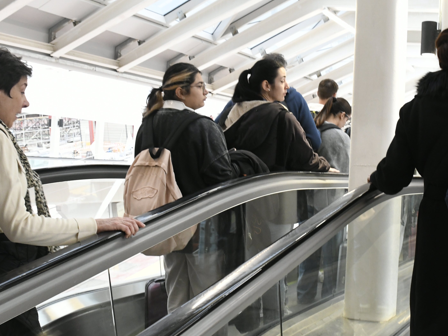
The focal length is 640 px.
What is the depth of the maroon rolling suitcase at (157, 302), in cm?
320.9
